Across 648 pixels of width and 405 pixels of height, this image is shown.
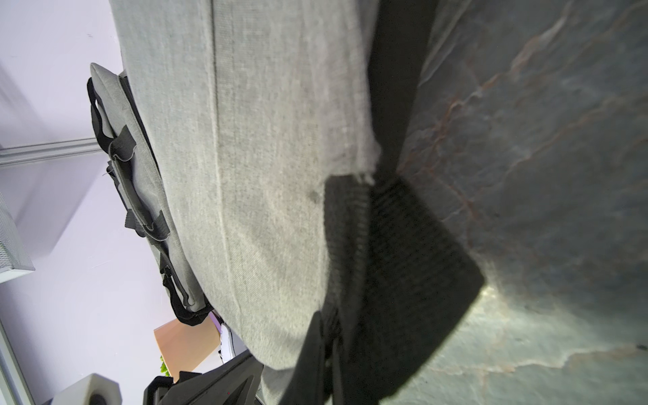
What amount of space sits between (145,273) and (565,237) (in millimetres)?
954

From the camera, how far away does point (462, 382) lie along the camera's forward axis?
0.338 ft

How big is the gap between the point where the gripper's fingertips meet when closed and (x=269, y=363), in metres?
0.09

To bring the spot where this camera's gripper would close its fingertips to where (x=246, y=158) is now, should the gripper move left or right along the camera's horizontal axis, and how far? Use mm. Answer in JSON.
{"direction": "left", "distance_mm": 35}

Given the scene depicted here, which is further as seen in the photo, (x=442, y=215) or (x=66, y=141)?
(x=66, y=141)

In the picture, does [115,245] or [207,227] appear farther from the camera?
[115,245]

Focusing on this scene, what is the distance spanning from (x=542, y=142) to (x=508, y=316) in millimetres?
57

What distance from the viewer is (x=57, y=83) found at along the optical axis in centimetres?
46.8

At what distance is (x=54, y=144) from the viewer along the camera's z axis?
63.5 cm

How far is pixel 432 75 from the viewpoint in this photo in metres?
0.07

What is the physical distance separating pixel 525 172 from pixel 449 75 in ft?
0.12

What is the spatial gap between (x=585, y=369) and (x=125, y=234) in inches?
37.14

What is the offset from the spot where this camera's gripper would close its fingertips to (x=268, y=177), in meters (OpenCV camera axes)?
(-0.024, -0.060, 0.003)

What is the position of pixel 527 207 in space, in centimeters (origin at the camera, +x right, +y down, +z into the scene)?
(6.2, 0.2, 6.8)

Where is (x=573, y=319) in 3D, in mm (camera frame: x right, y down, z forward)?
(76, 34, 69)

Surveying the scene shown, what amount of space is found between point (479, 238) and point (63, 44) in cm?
66.8

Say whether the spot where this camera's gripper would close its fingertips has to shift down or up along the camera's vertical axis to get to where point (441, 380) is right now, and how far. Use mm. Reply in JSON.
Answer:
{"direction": "down", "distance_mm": 31}

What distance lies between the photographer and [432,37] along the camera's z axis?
7.2cm

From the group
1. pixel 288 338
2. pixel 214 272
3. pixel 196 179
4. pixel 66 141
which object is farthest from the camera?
pixel 66 141

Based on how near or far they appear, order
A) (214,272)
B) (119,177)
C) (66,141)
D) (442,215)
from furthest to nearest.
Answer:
(66,141) → (119,177) → (214,272) → (442,215)

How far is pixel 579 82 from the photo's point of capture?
0.05 metres

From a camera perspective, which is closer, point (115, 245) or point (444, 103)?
point (444, 103)

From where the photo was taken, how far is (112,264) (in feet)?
2.33

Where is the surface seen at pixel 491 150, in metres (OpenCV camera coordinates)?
(0.052, -0.015, 0.070)

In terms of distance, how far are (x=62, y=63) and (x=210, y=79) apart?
1.936 feet

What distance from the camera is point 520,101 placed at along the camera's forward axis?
62 mm

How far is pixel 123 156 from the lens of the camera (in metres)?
0.39
